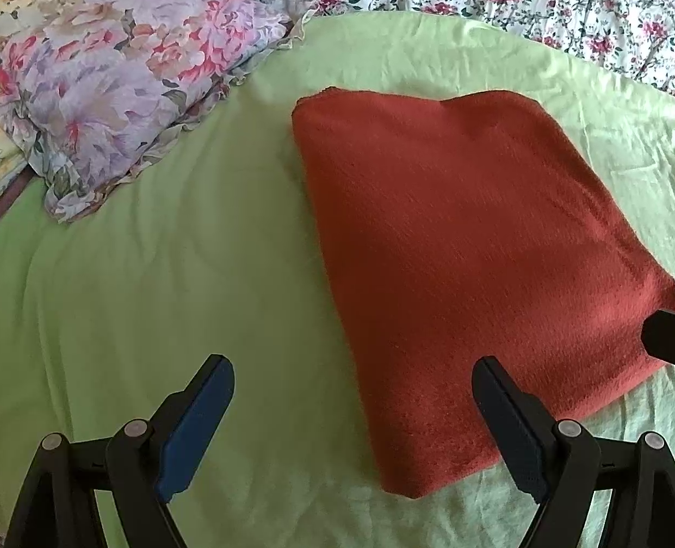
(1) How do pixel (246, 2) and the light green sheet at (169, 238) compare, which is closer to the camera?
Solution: The light green sheet at (169, 238)
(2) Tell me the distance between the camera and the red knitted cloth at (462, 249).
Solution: 17.6 centimetres
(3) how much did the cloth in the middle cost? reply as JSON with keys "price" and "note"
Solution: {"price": null, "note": "can't tell the price from a photo"}
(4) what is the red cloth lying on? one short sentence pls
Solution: The red cloth is lying on a green sheet.
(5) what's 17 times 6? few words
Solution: It's 102.
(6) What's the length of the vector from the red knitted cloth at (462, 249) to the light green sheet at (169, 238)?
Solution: 21.9 centimetres
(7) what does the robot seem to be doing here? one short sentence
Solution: It looks like it's folding or spreading out a cloth on a bed.
